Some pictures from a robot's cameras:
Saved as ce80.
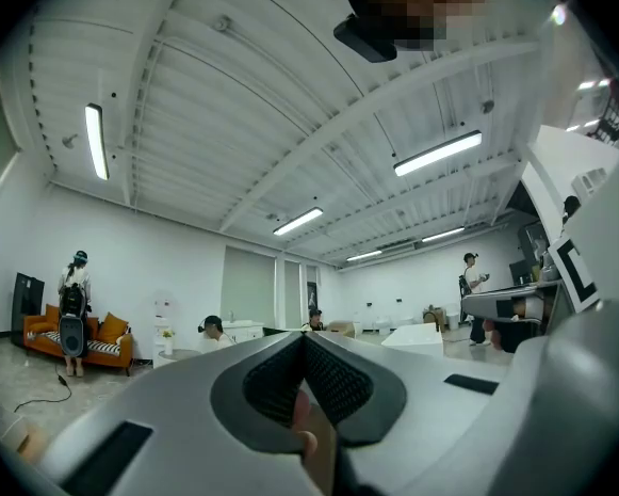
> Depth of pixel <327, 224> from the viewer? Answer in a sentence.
Seen from the camera, pixel <327, 224> lies at a depth of 3.66 meters.
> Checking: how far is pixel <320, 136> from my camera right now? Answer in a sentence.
Judging by eye, pixel <320, 136> is 1.51 meters from the camera.
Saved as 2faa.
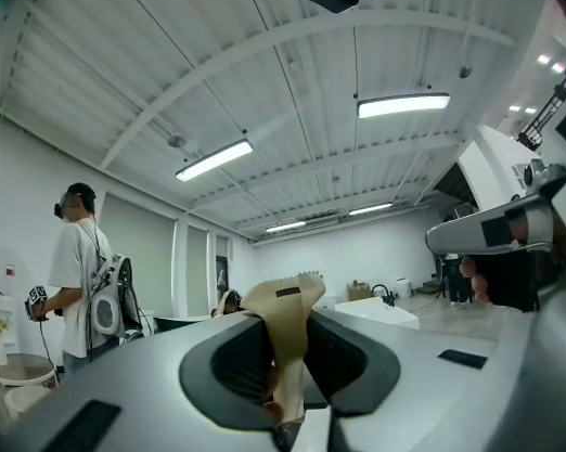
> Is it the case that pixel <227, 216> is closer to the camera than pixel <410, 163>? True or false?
false
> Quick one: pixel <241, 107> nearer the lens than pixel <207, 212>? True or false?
true
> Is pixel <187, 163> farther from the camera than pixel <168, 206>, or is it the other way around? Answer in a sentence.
Out of pixel <187, 163> and pixel <168, 206>, the one further from the camera is pixel <168, 206>.
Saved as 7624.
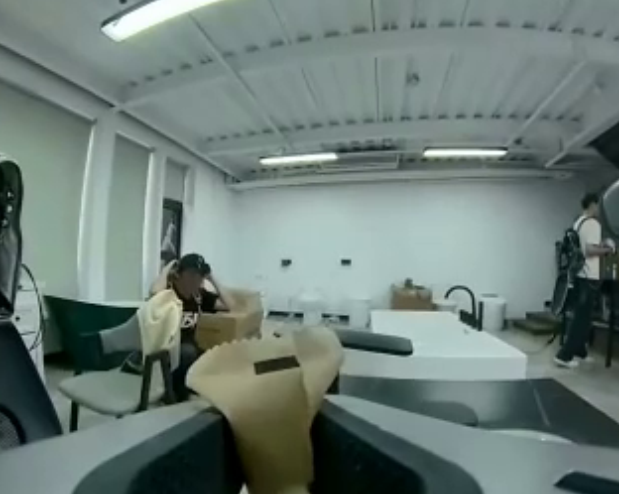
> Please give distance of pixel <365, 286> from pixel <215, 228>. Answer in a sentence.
The real-world distance between pixel <365, 286> and pixel <215, 228> is approximately 2.68 meters.
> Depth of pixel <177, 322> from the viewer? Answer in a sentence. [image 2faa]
Pixel <177, 322> appears at a camera distance of 1.95 meters.
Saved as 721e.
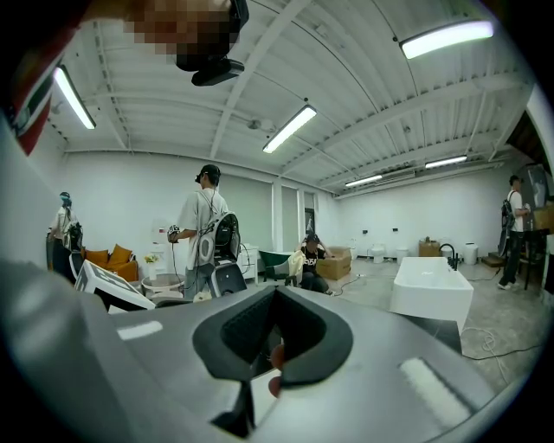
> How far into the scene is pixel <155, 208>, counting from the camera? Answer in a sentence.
Looking through the camera, pixel <155, 208> is about 2.00 meters away.
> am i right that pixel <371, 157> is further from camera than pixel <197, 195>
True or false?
true
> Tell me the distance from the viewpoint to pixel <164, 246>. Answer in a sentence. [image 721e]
The camera sees pixel <164, 246> at a depth of 1.87 meters.
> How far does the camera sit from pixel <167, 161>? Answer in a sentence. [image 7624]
Judging by eye, pixel <167, 161> is 3.96 meters from the camera.
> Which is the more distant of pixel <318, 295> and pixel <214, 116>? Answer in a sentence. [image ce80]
Of pixel <318, 295> and pixel <214, 116>, the one farther from the camera is pixel <318, 295>.
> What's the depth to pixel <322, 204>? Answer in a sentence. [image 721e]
In camera coordinates, pixel <322, 204> has a depth of 4.64 meters.
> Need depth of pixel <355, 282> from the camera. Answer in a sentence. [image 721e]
Pixel <355, 282> has a depth from the camera of 2.33 meters.
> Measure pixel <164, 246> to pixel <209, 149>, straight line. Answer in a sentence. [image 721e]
Pixel <164, 246> and pixel <209, 149> sit about 2.15 meters from each other.
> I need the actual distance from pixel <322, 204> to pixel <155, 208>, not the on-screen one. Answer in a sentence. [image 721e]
In the real scene, pixel <322, 204> and pixel <155, 208> are separated by 4.86 meters, point to point.
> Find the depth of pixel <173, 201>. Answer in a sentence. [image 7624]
The range from the camera to pixel <173, 201> is 4.12 meters.
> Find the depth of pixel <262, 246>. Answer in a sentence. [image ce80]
The distance between the camera and pixel <262, 246> comes out to 4.25 meters.
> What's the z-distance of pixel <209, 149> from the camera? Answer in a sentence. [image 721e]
Pixel <209, 149> appears at a camera distance of 2.44 meters.
